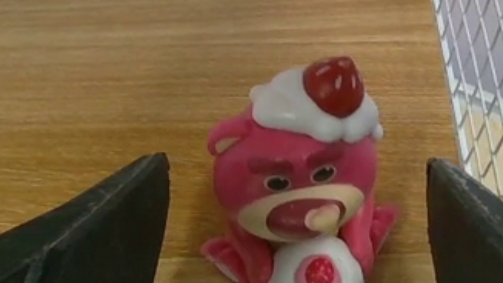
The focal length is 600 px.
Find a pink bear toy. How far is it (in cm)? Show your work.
Pixel: (296, 157)
Endpoints: (217, 198), (375, 159)
Span in pixels = √((375 − 217)² + (198 − 159)²) = 163 px
Real span ≈ 3.5 cm
Depth = focal length × real span / span in pixels = 600 × 3.5 / 163 = 12.9 cm
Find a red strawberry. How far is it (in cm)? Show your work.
Pixel: (334, 82)
Endpoints: (322, 61), (348, 114)
Span in pixels = √((348 − 322)² + (114 − 61)²) = 59 px
Real span ≈ 1.2 cm
Depth = focal length × real span / span in pixels = 600 × 1.2 / 59 = 12.2 cm
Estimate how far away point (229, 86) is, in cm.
19.6
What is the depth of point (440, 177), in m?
0.129
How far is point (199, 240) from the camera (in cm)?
16.4
